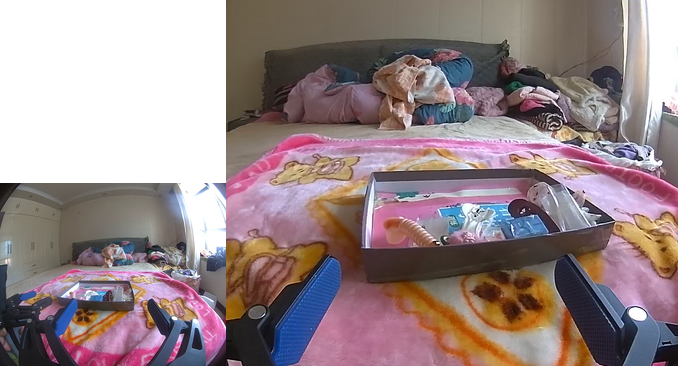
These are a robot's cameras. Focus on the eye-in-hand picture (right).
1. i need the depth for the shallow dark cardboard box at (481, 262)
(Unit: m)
0.250m
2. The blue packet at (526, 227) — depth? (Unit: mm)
265mm
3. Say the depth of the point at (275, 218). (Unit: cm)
32.4cm
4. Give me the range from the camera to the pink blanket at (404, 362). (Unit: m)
0.155m
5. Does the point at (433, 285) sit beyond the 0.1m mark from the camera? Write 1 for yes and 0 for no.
1
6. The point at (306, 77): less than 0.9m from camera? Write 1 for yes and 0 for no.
0
